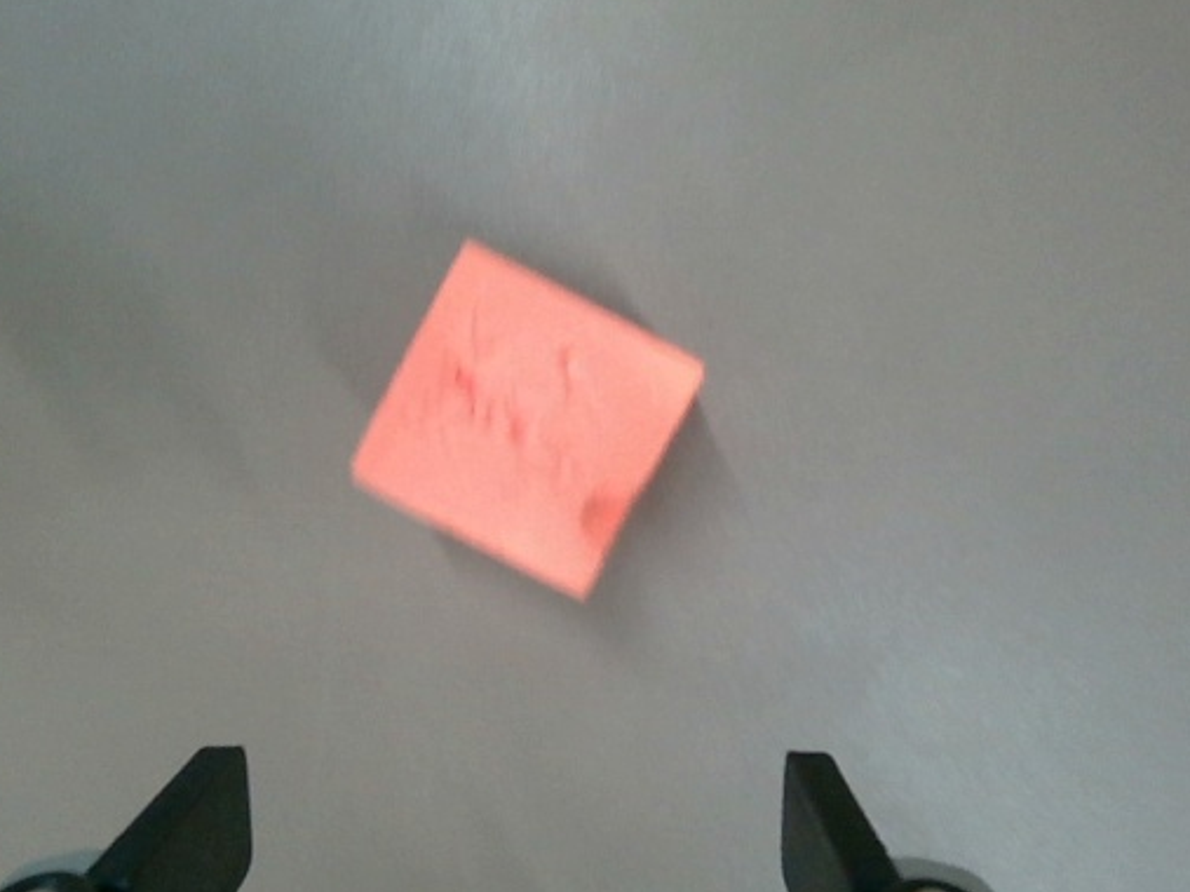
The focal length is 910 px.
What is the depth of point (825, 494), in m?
0.263
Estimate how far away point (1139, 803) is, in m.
0.265
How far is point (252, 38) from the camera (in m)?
0.260
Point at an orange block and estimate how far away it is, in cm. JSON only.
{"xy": [531, 409], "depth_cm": 20.7}
